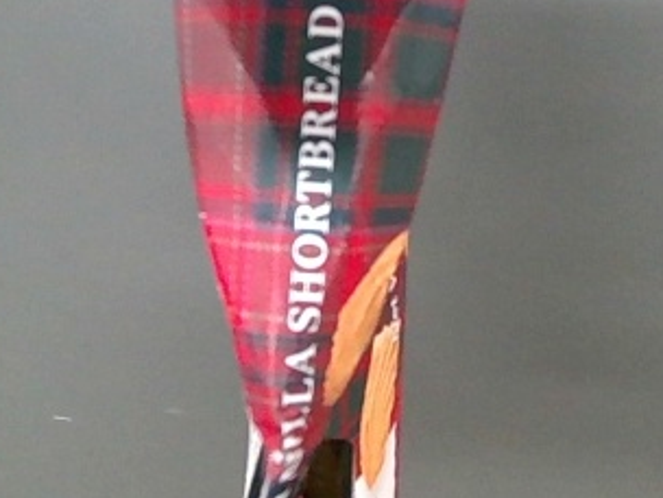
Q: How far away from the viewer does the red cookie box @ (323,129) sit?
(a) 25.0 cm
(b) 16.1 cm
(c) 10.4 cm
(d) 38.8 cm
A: (c) 10.4 cm
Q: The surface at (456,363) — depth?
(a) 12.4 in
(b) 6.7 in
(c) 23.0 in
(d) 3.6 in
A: (c) 23.0 in
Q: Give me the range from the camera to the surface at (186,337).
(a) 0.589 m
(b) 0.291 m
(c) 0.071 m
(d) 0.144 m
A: (a) 0.589 m
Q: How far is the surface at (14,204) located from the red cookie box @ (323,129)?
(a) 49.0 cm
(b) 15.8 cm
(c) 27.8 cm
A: (a) 49.0 cm
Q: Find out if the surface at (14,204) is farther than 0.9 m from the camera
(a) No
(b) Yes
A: (a) No
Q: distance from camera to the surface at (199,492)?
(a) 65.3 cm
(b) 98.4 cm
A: (a) 65.3 cm
